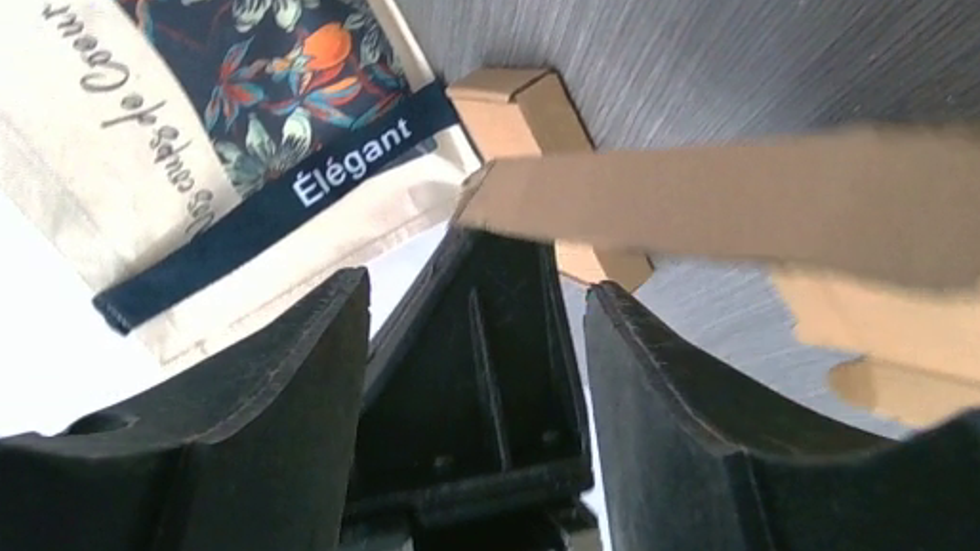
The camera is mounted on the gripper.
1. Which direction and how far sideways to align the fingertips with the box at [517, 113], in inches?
About 0.6 in to the right, I think.
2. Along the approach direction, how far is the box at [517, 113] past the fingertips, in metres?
Looks like 0.184 m.
